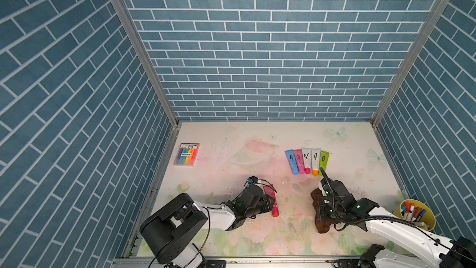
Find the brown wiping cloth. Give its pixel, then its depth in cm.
(323, 226), 82.5 cm
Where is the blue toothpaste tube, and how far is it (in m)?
(290, 154), 1.071 m
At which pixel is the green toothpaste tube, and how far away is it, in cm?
(324, 155), 107.4 cm
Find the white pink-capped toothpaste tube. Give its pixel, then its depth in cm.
(306, 152), 108.3 cm
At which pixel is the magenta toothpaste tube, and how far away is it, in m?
(298, 153), 1.087 m
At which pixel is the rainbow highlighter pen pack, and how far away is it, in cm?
(186, 155), 105.7 cm
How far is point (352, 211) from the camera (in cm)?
60.8
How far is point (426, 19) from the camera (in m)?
0.842
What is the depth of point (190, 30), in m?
0.873
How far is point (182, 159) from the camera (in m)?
1.050
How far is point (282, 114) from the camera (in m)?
1.241
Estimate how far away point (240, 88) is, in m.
1.094
